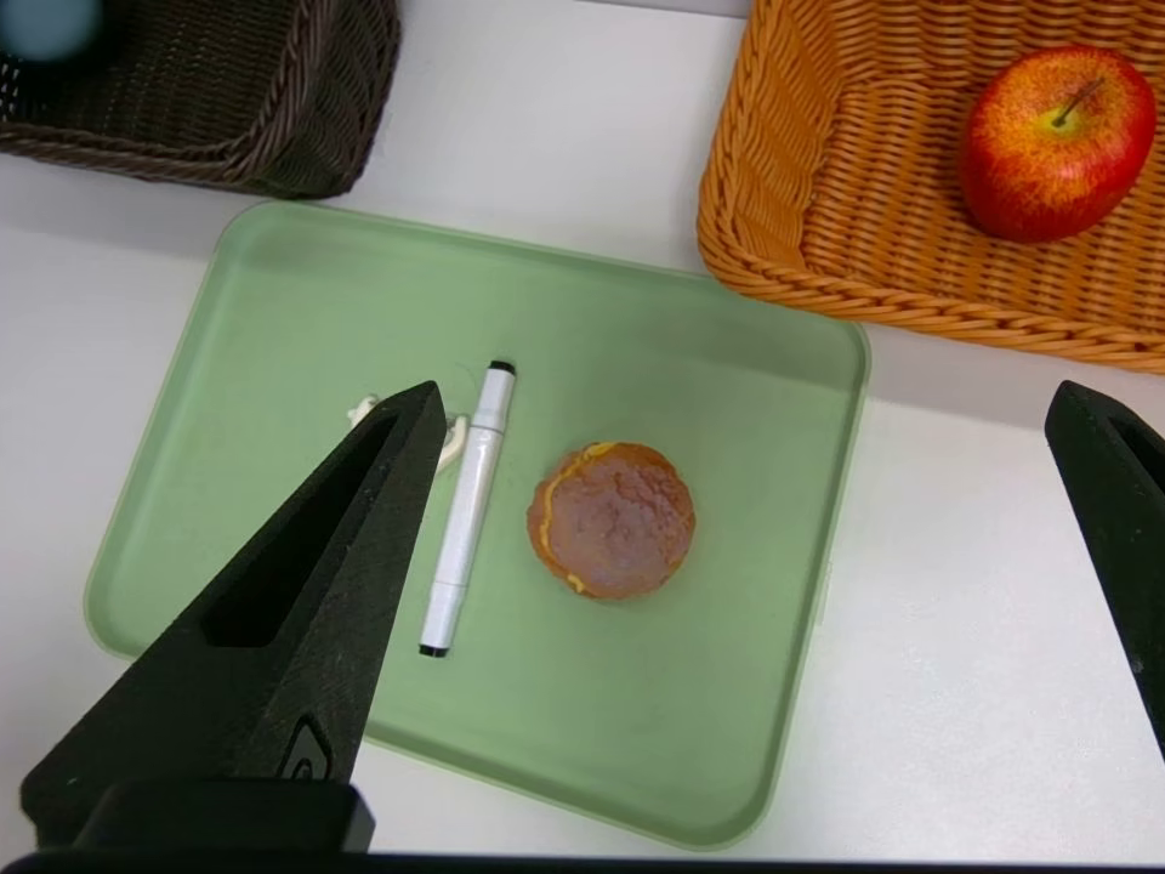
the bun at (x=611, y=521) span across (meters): 0.07
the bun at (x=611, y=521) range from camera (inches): 14
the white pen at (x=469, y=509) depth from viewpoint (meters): 0.40
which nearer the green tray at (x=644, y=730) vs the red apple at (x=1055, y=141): red apple
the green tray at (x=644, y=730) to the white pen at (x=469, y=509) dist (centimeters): 14
